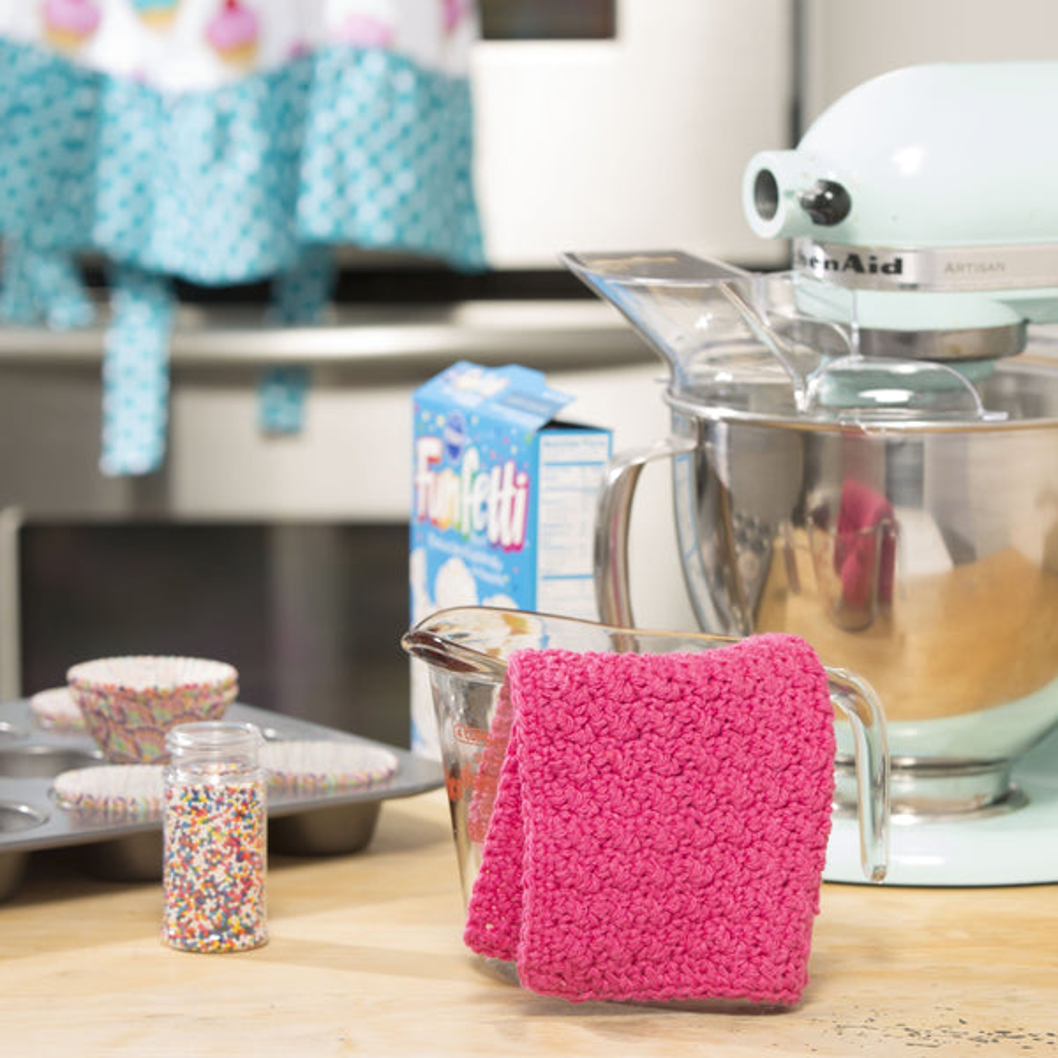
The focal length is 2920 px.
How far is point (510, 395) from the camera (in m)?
1.383
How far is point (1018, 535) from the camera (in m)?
1.263
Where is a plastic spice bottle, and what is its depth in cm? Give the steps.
Location: (214, 838)
Edges: (214, 951), (216, 722)
Apparent size = √((216 - 214)² + (951 - 722)²) = 229 px
Actual size ≈ 9.4 cm
Distance from the camera = focal length × actual size / apparent size = 2920 × 9.4 / 229 = 119.9 cm
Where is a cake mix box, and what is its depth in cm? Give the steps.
Location: (498, 503)
Edges: (438, 753), (515, 365)
Apparent size = √((515 - 438)² + (753 - 365)²) = 396 px
Actual size ≈ 18.4 cm
Distance from the camera = focal length × actual size / apparent size = 2920 × 18.4 / 396 = 135.7 cm
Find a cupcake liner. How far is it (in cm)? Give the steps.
Location: (325, 766)
Edges: (263, 766), (395, 764)
Apparent size = √((395 - 263)² + (766 - 764)²) = 132 px
Actual size ≈ 6.0 cm
Distance from the camera = focal length × actual size / apparent size = 2920 × 6.0 / 132 = 132.7 cm
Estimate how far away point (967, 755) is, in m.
1.321
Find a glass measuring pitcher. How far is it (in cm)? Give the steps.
Location: (484, 678)
Edges: (431, 685), (886, 759)
Apparent size = √((886 - 431)² + (759 - 685)²) = 461 px
Actual size ≈ 18.4 cm
Distance from the camera = focal length × actual size / apparent size = 2920 × 18.4 / 461 = 116.5 cm
